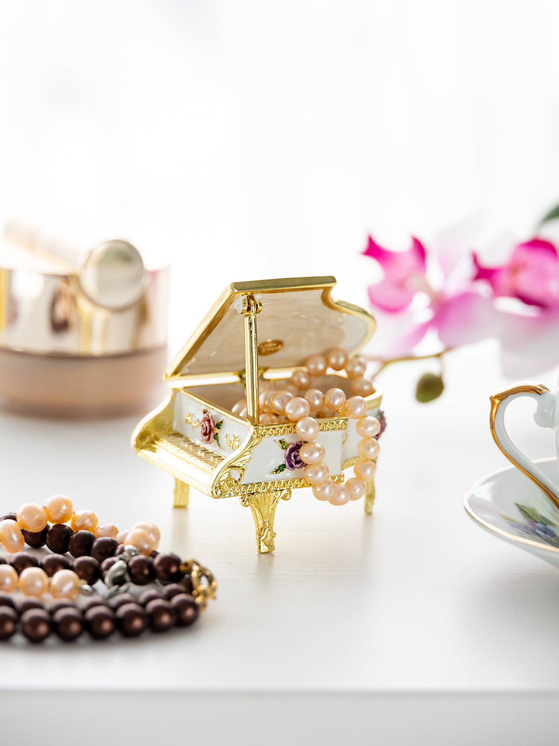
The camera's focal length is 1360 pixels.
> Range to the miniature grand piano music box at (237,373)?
It's roughly 45.3 cm from the lens.
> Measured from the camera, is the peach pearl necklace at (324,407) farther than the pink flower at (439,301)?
no
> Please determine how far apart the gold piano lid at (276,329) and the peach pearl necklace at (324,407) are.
Straight line: 2.9 cm.
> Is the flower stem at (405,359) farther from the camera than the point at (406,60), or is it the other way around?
Looks like the point at (406,60).
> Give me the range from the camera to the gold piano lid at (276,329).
It's 43.4 cm away.
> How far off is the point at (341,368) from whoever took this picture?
Roughly 45.0 cm from the viewpoint.
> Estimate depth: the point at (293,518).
About 43.4 cm.
